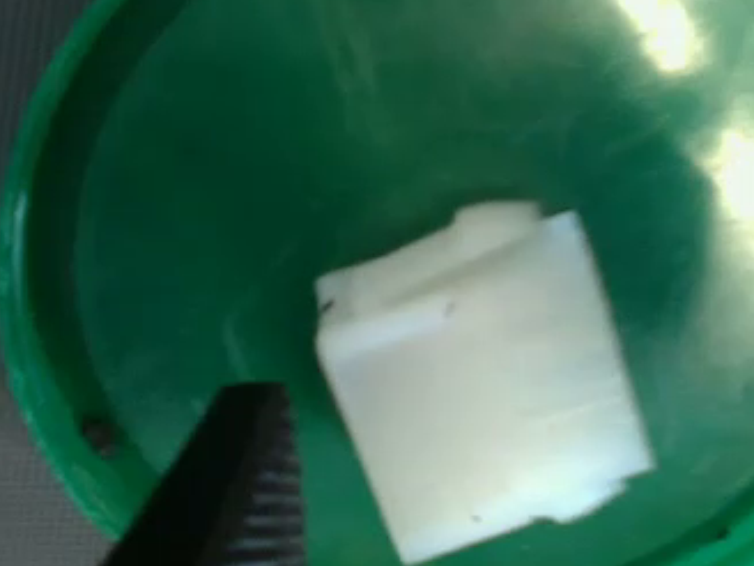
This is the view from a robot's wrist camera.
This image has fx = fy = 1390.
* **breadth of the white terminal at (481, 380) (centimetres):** 2.6
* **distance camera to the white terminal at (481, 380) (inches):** 5.0
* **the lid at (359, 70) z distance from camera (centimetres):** 12.4
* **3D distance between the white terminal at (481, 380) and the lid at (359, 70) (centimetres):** 3.0
